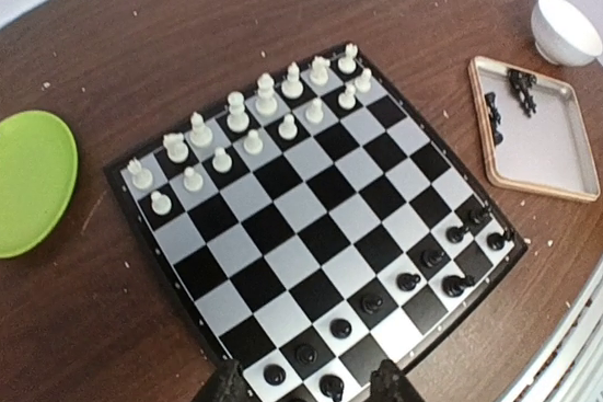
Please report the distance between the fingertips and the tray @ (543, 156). approximately 40 centimeters
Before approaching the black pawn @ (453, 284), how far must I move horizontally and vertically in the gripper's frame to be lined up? right 12 centimeters; down 10 centimeters
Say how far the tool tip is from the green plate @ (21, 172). approximately 35 centimeters
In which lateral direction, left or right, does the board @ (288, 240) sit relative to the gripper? left
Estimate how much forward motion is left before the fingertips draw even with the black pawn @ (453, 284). approximately 16 centimeters
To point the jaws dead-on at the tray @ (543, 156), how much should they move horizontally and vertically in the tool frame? right 28 centimeters; down 3 centimeters
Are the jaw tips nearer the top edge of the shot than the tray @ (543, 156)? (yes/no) no
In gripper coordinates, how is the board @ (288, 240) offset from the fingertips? left 2 centimeters; down 7 centimeters; forward 18 centimeters
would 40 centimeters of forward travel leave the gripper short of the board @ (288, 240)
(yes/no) no
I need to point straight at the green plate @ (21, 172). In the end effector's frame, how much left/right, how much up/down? left 28 centimeters; down 2 centimeters
